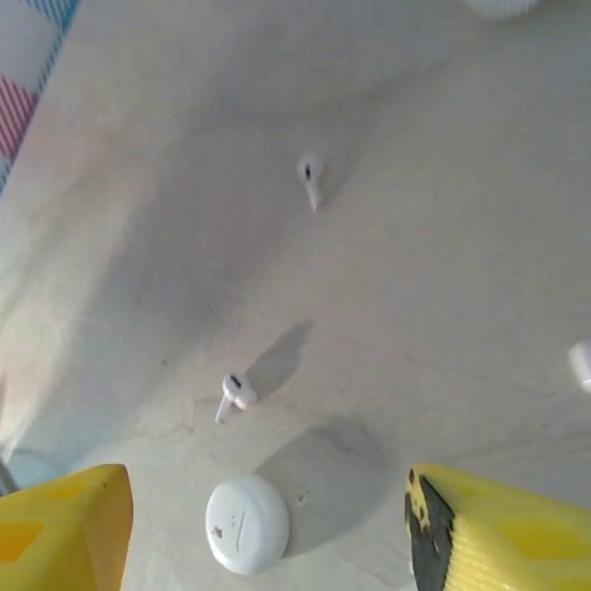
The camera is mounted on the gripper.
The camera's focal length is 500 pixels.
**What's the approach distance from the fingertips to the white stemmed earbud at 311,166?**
22.0 centimetres

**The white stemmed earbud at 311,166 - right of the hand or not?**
Yes

